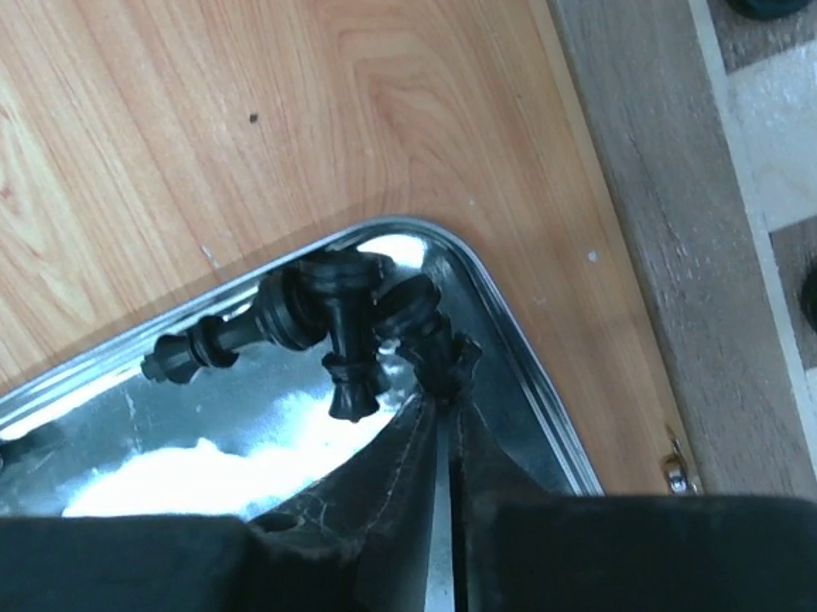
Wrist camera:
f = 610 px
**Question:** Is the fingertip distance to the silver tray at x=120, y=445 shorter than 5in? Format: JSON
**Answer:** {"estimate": true}

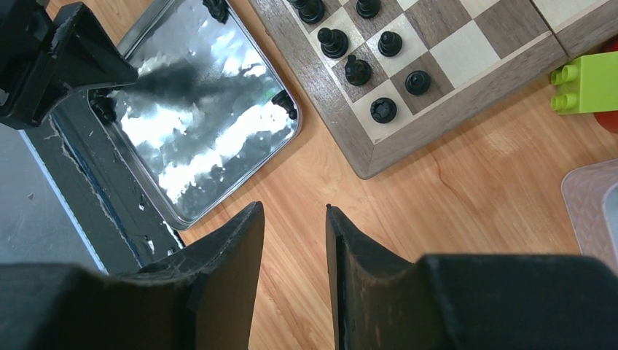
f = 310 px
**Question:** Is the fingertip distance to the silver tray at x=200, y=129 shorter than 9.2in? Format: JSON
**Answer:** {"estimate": true}

